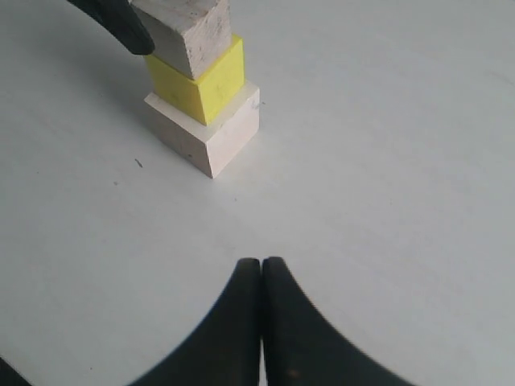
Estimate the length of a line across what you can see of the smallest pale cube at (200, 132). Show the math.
Actual span ≈ 10.9 cm
Opposite edges: (159, 138), (258, 125)
Span in pixels = √((258 - 159)² + (138 - 125)²) = 100 px
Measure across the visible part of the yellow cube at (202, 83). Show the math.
Actual span ≈ 8.2 cm
Opposite edges: (157, 94), (244, 74)
Span in pixels = √((244 - 157)² + (94 - 74)²) = 89 px
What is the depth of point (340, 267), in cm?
39.1
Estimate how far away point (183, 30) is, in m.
0.271
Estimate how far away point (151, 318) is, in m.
0.370
